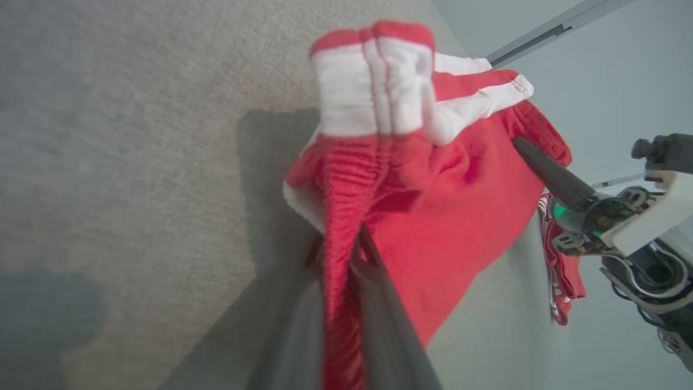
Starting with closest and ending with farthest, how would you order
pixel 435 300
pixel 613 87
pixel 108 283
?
pixel 108 283 → pixel 435 300 → pixel 613 87

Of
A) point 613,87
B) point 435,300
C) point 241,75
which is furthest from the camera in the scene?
point 613,87

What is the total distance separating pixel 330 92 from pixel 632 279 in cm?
30.2

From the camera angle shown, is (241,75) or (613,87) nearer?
(241,75)

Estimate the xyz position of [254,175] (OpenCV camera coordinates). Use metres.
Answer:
(-0.032, -0.007, 0.095)

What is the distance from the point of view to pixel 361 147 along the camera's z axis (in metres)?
0.07

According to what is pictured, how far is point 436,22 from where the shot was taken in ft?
0.91

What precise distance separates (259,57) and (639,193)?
0.29m

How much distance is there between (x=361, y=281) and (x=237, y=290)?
4.0cm

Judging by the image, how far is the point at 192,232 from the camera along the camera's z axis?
0.256 ft

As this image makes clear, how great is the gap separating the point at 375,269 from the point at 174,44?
93 mm

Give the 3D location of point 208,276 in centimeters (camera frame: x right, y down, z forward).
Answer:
(-4.1, 2.5, 7.9)

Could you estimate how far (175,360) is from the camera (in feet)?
0.23

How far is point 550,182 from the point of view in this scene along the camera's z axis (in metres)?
0.24

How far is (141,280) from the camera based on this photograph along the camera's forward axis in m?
0.07

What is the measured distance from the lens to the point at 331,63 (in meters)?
0.07

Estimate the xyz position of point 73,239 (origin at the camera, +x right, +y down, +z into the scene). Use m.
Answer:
(-0.064, 0.010, 0.060)

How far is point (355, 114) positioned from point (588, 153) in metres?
1.28

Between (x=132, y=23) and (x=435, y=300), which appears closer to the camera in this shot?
(x=132, y=23)

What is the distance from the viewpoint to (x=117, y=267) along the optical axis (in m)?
0.07

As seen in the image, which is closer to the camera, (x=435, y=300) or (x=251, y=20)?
(x=251, y=20)

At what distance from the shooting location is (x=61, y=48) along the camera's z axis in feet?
0.21

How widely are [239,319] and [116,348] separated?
31 mm
